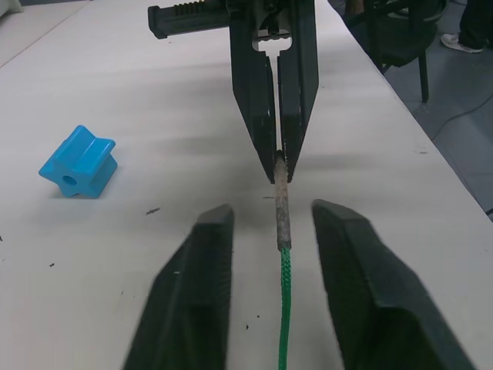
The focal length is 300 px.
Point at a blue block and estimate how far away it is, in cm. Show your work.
Position in the image: (78, 162)
Edges: (61, 192), (107, 137)
Span in the image = √((107 - 61)² + (192 - 137)²) = 72 px
Physical span ≈ 3.9 cm
Distance from the camera = focal length × physical span / span in the image = 300 × 3.9 / 72 = 16.2 cm
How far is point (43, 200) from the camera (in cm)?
17.4
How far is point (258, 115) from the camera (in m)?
0.115
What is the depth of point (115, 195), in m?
0.170
